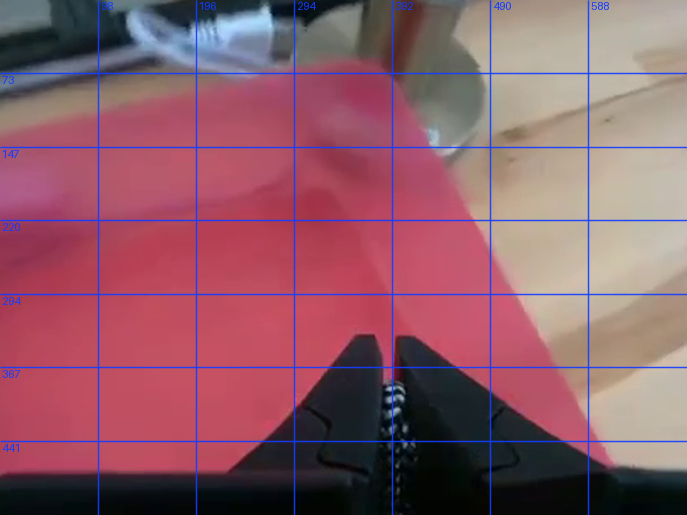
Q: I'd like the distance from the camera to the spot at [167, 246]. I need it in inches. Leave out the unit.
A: 9.2
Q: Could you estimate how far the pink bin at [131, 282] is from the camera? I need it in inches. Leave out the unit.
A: 8.8
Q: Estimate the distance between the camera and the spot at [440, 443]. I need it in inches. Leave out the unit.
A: 2.8
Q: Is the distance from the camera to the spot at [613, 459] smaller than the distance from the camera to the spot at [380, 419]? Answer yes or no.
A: No.
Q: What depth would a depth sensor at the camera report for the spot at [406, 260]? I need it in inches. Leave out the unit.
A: 9.8
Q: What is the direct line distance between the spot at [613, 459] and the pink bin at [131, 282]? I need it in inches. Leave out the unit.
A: 8.3
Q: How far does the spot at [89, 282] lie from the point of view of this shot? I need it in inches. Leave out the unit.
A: 8.6
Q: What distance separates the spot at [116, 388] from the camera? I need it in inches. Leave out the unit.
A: 8.1
